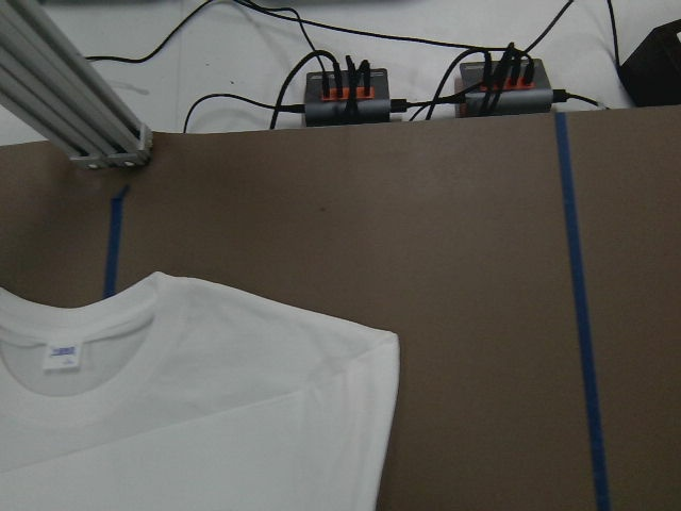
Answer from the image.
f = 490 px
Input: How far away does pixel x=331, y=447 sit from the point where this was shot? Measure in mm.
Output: Approximately 389 millimetres.
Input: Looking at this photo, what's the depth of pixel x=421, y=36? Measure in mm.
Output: Pixel x=421, y=36 sits about 578 millimetres away.
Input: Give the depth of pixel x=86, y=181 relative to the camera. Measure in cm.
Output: The depth is 45.1 centimetres.
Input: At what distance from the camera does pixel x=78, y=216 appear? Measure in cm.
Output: Depth: 44.4 centimetres.
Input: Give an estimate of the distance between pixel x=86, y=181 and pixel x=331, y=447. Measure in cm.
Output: Just about 32.1 centimetres.
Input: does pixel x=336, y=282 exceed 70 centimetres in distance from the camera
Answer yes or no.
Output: no
